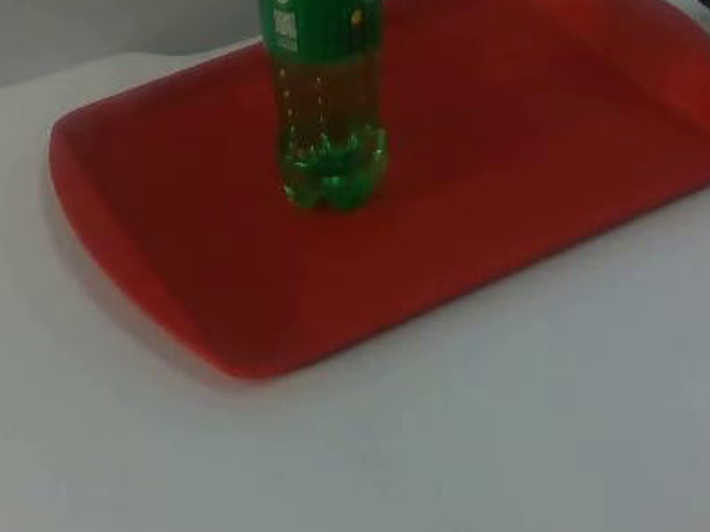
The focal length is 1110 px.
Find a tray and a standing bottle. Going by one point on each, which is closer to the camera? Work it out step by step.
Tray: at (551, 140), depth: about 64.9 cm
Standing bottle: at (328, 104), depth: about 56.6 cm
Compare the depths: 56.6 < 64.9
Closer to the camera: standing bottle
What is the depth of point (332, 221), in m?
0.611
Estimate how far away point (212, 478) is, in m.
0.505
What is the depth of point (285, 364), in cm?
54.1
